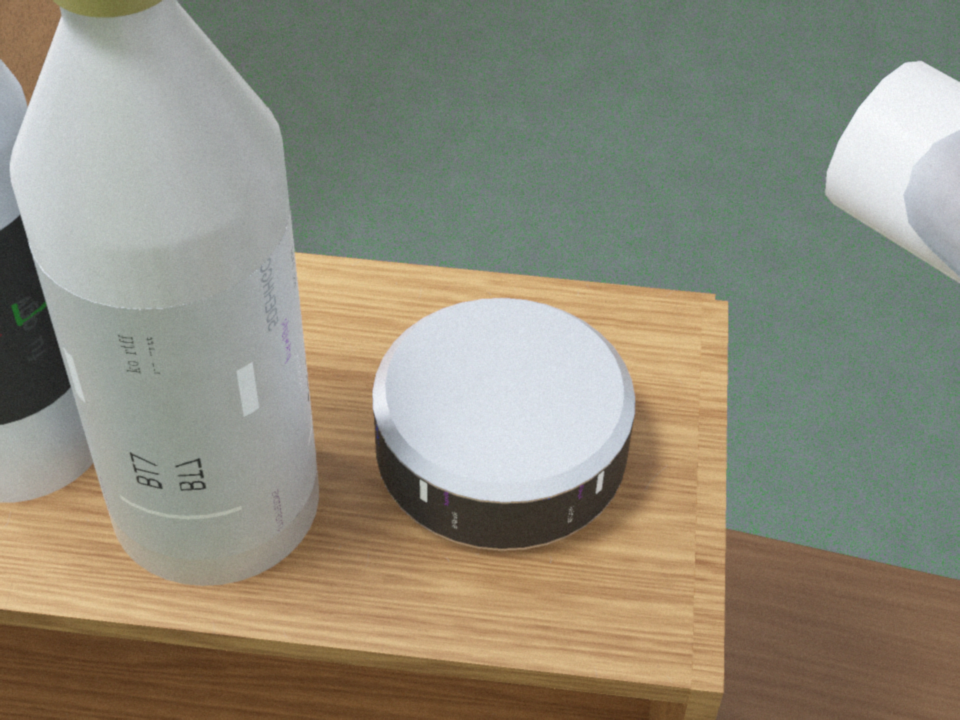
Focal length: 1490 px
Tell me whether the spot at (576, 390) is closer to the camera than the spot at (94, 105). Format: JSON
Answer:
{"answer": false}
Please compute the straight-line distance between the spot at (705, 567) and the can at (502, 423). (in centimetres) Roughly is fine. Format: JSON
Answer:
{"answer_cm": 8}
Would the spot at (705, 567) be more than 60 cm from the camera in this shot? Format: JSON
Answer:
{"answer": false}
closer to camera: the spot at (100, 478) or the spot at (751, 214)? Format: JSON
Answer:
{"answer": "spot at (100, 478)"}
